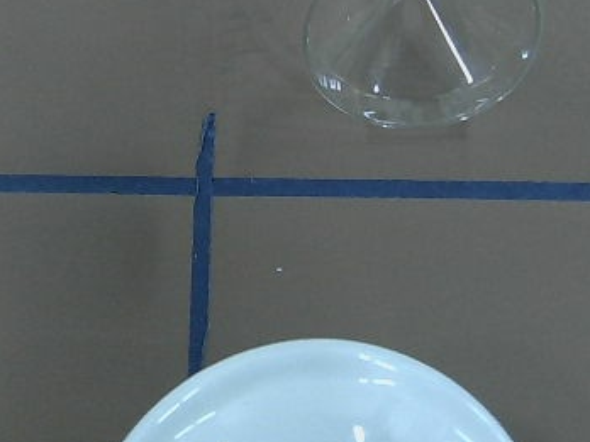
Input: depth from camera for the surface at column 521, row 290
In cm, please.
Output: Roughly 40.6 centimeters.
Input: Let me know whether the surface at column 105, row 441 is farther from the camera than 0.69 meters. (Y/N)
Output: N.
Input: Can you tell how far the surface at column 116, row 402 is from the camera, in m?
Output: Roughly 0.400 meters.
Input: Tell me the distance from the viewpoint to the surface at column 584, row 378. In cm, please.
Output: Roughly 39.9 centimeters.
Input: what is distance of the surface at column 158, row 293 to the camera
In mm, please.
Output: Roughly 407 millimeters.
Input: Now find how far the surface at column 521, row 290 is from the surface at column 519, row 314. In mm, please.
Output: Roughly 12 millimeters.
